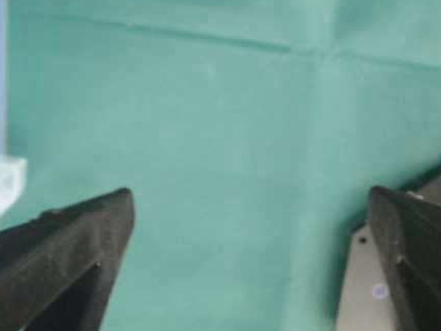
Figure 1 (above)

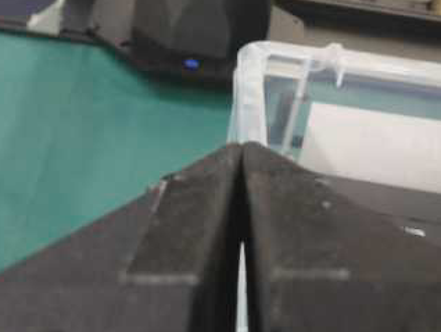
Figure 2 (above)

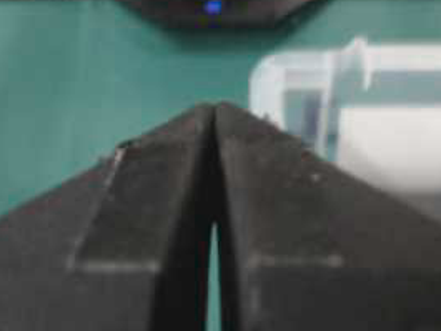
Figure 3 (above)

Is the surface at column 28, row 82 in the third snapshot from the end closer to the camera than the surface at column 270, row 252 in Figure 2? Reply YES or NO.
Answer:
NO
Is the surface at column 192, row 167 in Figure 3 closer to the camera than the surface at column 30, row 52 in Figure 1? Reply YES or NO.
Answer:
YES
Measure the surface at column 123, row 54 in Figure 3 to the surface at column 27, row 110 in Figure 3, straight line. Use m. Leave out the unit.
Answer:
0.089
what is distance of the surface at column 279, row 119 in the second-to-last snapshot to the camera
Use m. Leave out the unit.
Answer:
0.522
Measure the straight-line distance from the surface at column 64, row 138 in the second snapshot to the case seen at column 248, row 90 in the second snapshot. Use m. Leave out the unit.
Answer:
0.248
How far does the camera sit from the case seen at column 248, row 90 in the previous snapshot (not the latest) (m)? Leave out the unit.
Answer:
0.469
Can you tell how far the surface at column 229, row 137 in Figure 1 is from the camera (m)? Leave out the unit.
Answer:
0.414
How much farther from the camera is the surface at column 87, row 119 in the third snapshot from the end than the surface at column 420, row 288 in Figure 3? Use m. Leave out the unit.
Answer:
0.331
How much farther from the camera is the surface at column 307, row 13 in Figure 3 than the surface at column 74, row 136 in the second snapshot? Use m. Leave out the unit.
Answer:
0.152
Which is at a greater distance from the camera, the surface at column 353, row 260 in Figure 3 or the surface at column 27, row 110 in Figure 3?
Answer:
surface at column 27, row 110 in Figure 3
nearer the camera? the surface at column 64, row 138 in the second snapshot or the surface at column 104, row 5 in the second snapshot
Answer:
surface at column 64, row 138 in the second snapshot
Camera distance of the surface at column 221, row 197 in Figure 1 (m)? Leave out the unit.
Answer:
0.427
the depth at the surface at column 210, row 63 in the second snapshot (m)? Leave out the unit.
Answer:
0.767
